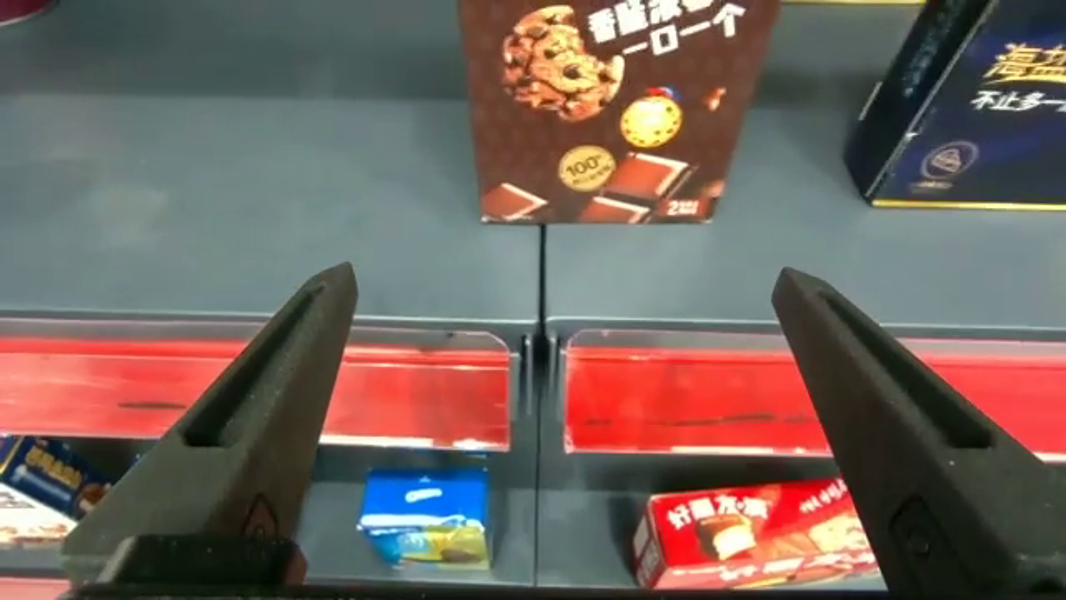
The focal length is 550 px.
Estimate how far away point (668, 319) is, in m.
0.19
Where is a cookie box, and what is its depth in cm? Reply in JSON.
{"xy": [760, 535], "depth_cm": 43.1}
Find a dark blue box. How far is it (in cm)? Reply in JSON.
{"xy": [956, 144], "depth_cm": 20.0}
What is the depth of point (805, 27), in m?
0.32
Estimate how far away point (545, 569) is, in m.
0.52
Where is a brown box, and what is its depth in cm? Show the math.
Position in the image: (612, 82)
Edges: (472, 111), (743, 111)
Apparent size = 743 - 472 = 271 px
Actual size ≈ 9.0 cm
Depth = focal length × actual size / apparent size = 550 × 9.0 / 271 = 18.3 cm
